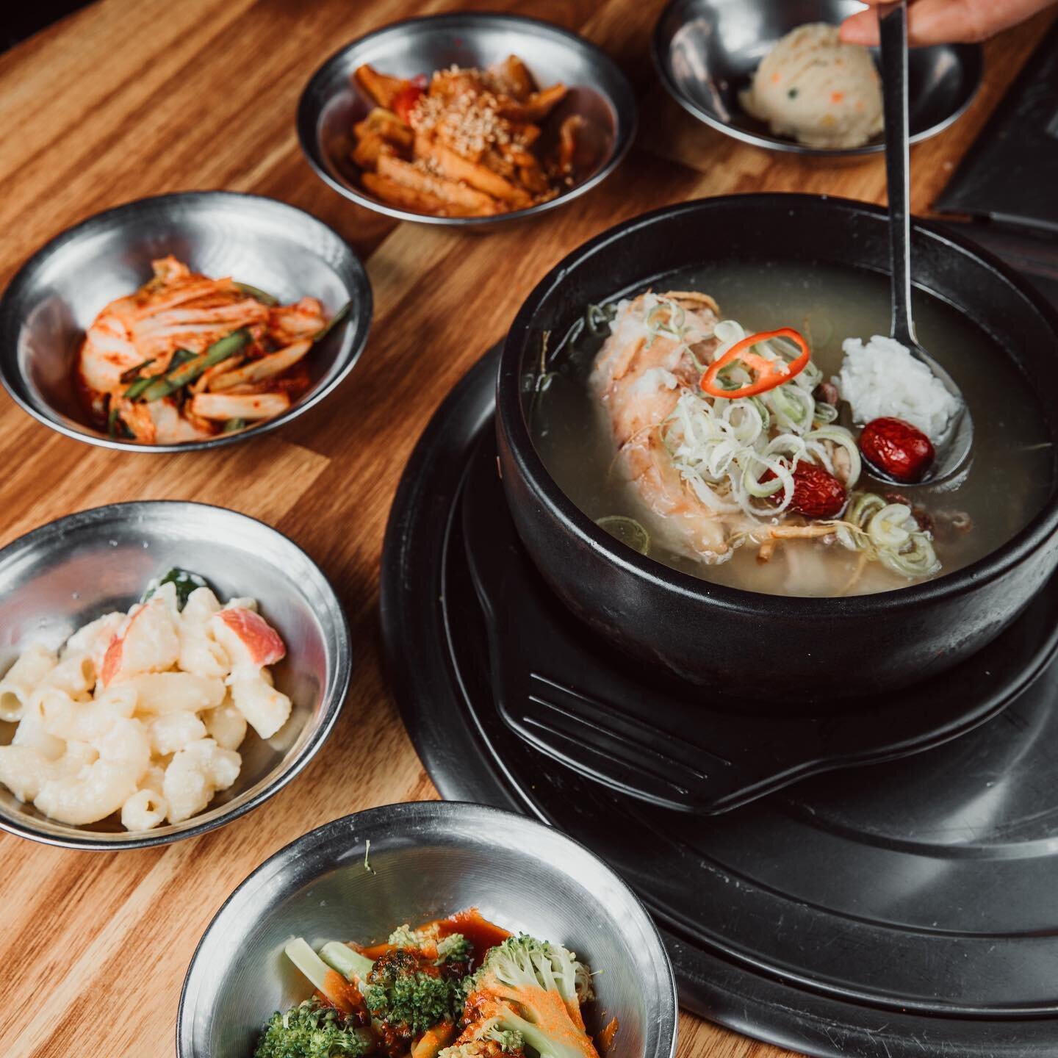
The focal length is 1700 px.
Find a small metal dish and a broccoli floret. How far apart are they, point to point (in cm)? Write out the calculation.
Small metal dish: at (466, 50), depth: about 64.3 cm
Broccoli floret: at (536, 968), depth: about 40.6 cm
Difference in the image plane: about 28.8 cm
Depth difference = 64.3 - 40.6 = 23.7 cm
Total distance = sqrt(difference in the image plane^2 + depth difference^2) = sqrt(28.8^2 + 23.7^2) = 37.3 cm
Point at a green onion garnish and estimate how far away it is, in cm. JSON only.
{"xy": [196, 365], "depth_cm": 53.3}
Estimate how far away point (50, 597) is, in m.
0.475
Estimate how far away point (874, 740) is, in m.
0.442
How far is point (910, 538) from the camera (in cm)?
45.7
